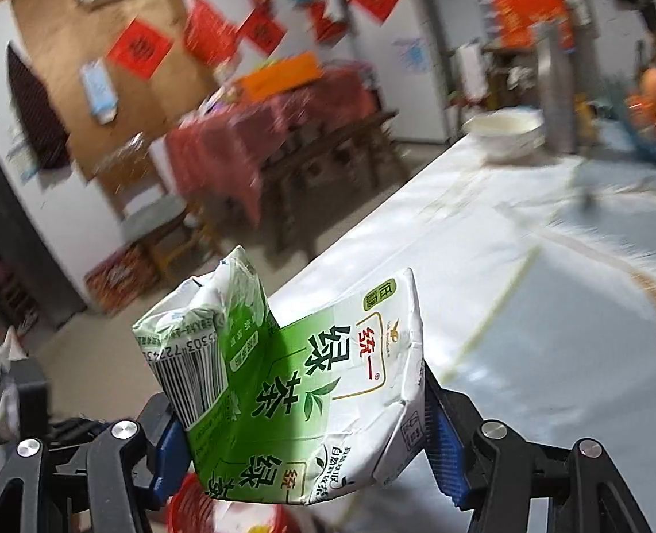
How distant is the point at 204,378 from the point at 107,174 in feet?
7.08

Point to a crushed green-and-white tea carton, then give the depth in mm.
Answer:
(298, 385), 114 mm

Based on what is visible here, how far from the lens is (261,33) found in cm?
220.6

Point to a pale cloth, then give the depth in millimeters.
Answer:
[568,339], 215 millimeters

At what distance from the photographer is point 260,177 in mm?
1461

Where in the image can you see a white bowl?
(505, 130)

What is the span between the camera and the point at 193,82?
1.99m

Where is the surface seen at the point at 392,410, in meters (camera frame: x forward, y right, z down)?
(0.083, 0.017, 0.036)

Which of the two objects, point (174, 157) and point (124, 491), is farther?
point (174, 157)

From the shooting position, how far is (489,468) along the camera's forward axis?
64 mm

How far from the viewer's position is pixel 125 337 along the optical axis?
1639 mm

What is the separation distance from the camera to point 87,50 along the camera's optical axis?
1412 millimetres

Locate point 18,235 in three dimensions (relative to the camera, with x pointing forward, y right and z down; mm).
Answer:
(1516, -1874, -192)

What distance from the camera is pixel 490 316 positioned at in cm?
26.1

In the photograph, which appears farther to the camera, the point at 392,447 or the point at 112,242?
the point at 112,242

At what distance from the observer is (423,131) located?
8.178ft

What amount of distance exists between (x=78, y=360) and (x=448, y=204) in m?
2.03

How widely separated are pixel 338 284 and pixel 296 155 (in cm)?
136.6

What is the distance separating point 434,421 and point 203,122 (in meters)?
1.83

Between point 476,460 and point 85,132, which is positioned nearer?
point 476,460
